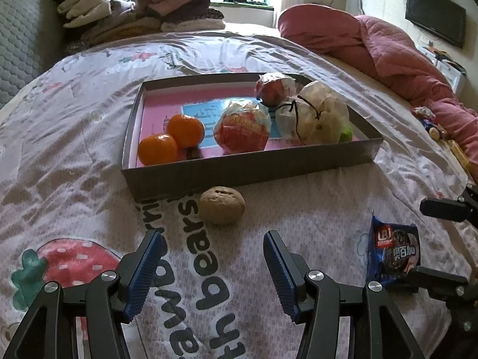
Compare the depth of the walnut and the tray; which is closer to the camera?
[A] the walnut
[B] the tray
[A]
